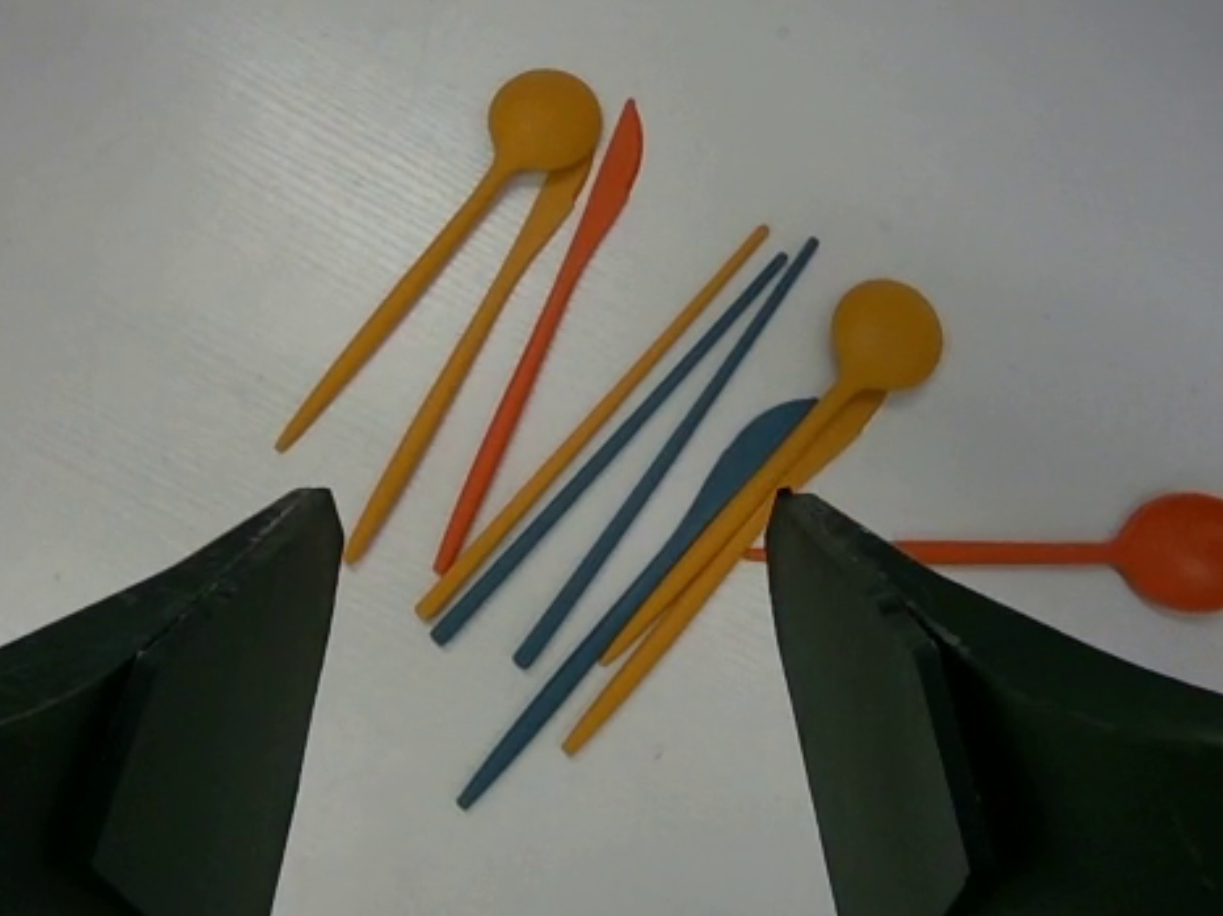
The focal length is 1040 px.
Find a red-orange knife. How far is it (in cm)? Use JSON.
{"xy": [607, 190], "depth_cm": 38.4}
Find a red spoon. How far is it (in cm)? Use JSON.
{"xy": [1187, 549], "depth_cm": 35.1}
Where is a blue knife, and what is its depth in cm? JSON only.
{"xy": [738, 465], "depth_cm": 36.8}
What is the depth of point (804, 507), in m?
0.132
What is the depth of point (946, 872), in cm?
8.1
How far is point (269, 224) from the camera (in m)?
0.383
